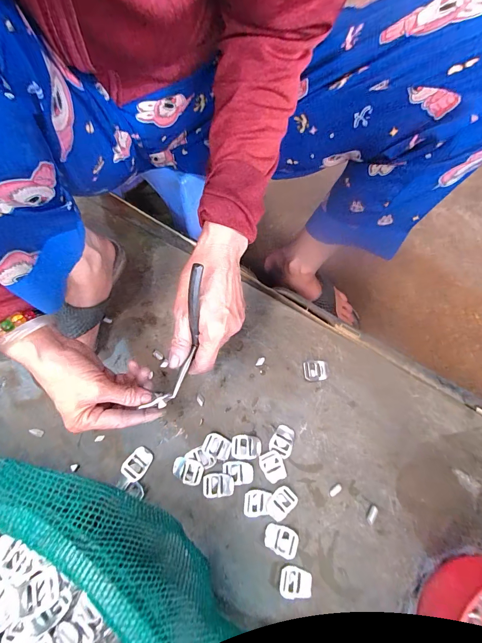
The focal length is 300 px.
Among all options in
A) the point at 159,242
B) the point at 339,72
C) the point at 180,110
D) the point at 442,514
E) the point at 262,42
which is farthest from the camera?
the point at 159,242

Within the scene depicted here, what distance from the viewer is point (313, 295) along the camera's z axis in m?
0.548

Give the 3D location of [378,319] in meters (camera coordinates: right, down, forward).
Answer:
(0.284, -0.005, 0.622)

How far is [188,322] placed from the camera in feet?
0.925

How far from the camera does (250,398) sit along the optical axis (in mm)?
423

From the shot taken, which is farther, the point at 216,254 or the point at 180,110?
the point at 180,110

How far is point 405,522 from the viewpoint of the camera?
38.3 centimetres

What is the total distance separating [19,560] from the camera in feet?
0.969

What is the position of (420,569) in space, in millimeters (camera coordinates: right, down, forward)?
(218, 300, 364)

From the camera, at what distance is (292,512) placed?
0.382 meters

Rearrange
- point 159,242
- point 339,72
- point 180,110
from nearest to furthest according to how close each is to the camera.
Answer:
point 339,72 → point 180,110 → point 159,242

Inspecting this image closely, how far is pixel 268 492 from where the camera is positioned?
0.384 meters

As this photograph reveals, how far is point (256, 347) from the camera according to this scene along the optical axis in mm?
443

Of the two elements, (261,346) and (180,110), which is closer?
(180,110)

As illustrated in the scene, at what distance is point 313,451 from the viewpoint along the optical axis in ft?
1.329

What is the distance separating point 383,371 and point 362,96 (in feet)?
1.133

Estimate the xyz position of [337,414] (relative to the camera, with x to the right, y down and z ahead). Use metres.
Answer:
(0.134, 0.130, 0.418)

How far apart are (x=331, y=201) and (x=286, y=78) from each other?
193 millimetres

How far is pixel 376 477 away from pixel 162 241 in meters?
0.475

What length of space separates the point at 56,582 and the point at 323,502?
30.4 centimetres

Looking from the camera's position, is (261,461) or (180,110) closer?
(180,110)

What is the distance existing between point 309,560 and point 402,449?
0.604 feet

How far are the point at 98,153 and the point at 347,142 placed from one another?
0.879 feet
